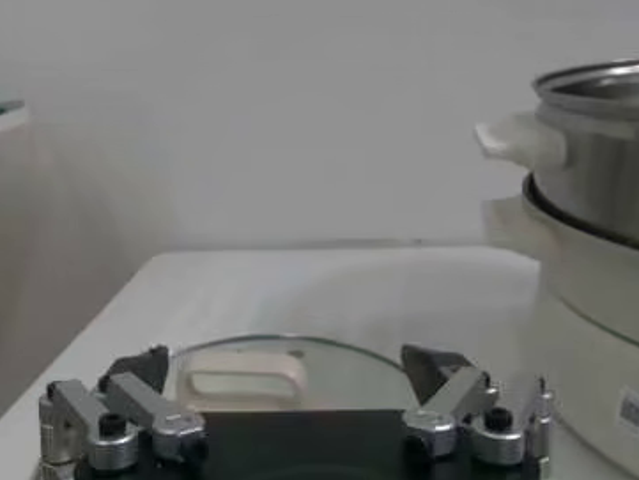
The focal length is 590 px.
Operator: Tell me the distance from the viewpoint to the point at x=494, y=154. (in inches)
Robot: 14.5 inches.
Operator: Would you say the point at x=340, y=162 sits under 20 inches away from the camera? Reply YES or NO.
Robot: NO.
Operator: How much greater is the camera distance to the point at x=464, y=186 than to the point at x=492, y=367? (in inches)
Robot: 9.3 inches.
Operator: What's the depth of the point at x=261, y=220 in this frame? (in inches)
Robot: 29.9 inches.
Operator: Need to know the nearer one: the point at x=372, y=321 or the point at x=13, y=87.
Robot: The point at x=372, y=321.
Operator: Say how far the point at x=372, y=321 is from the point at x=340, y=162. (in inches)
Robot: 9.3 inches.
